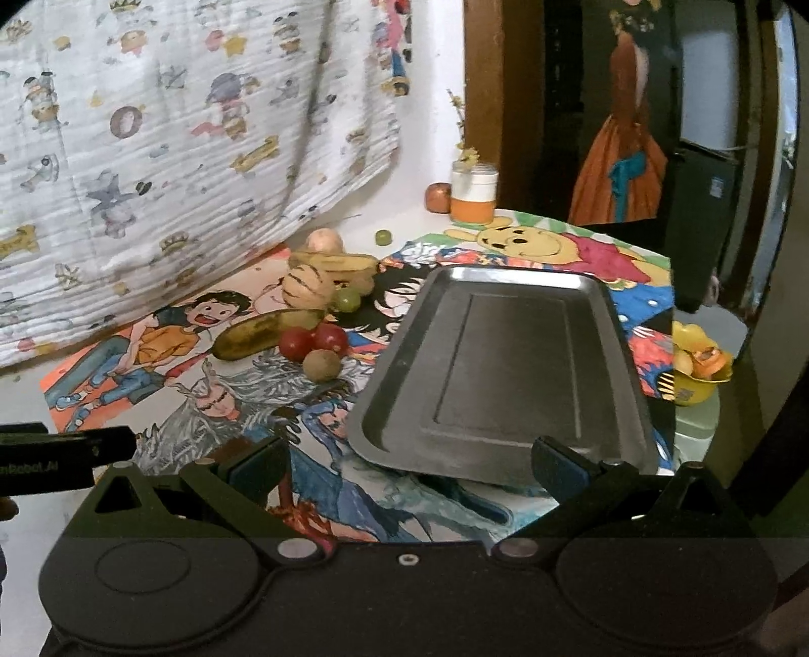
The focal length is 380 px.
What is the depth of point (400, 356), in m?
0.30
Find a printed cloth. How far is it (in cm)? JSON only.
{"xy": [170, 140], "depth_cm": 28.9}
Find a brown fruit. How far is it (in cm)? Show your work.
Position in the image: (321, 366)
Opposite edges: (303, 366), (341, 366)
Apparent span = 341 − 303 = 38 px
True span ≈ 2.9 cm
Depth = focal length × true span ÷ apparent span = 380 × 2.9 ÷ 38 = 29.0 cm
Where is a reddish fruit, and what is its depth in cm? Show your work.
Position in the image: (329, 336)
Opposite edges: (314, 333), (348, 344)
Apparent span = √((348 − 314)² + (344 − 333)²) = 36 px
True span ≈ 3.0 cm
Depth = focal length × true span ÷ apparent span = 380 × 3.0 ÷ 36 = 31.7 cm
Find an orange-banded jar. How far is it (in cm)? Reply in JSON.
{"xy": [473, 203], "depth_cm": 60.3}
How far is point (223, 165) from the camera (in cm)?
35.3
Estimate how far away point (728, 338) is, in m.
1.46
